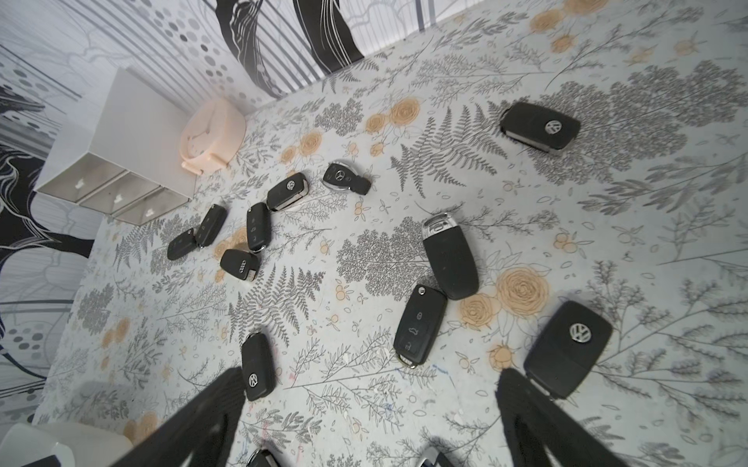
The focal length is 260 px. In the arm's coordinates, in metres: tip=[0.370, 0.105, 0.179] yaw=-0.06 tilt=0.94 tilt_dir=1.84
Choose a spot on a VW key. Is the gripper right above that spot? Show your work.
VW key: pixel (256, 366)
Going straight down, the gripper lands at: (447, 367)
Error right in the picture ≈ -0.203 m
Error up in the picture ≈ -0.003 m
Picture right, in the arm's axes = (cos(yaw), sin(yaw)) = (cos(-0.06), sin(-0.06)) = (0.998, -0.060)
Picture up, in the arm's axes = (-sin(yaw), cos(yaw)) = (0.060, 0.998)
Move = error right × picture right + error up × picture up = -0.203 × (0.998, -0.060) + (-0.003) × (0.060, 0.998) = (-0.203, 0.009) m
Target = tip + move = (0.370, 0.105) + (-0.203, 0.009) = (0.167, 0.114) m
Length of the move = √((-0.203)² + 0.009²) = 0.203 m
Lined up (within 0.02 m)? 0.203 ≥ 0.02, so no
